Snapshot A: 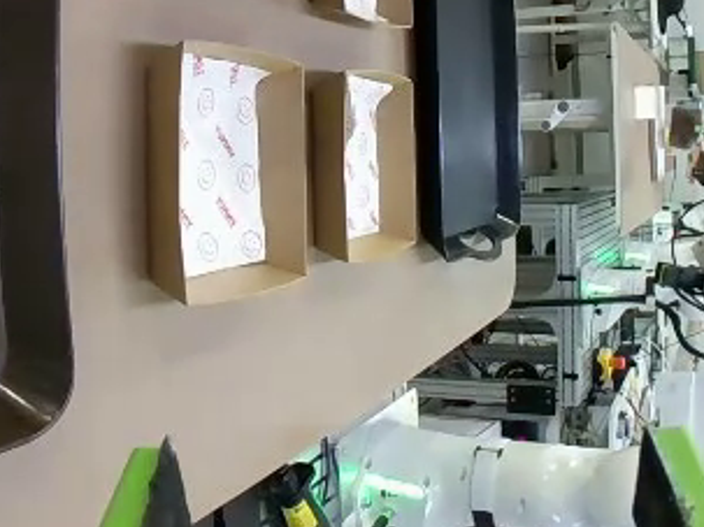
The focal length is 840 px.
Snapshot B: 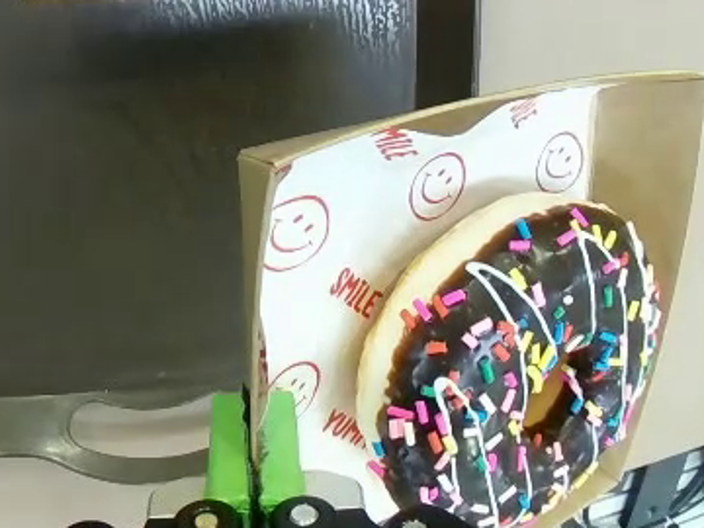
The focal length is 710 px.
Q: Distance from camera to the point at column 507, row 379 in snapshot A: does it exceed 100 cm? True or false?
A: true
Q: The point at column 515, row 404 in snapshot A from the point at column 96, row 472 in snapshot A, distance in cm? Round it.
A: 221
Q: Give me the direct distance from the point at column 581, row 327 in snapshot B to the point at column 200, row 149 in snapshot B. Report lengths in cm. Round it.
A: 18
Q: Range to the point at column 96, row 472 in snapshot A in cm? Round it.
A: 43
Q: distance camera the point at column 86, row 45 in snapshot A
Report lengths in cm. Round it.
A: 41
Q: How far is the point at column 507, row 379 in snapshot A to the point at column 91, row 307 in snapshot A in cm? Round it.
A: 224
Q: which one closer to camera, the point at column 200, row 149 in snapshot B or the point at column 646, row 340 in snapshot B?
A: point at column 646, row 340 in snapshot B
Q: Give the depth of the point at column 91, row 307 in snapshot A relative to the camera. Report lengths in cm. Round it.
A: 42
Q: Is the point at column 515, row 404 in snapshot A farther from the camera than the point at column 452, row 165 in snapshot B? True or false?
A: true
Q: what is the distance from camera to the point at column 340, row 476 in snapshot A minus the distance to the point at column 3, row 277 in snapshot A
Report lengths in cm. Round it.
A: 61
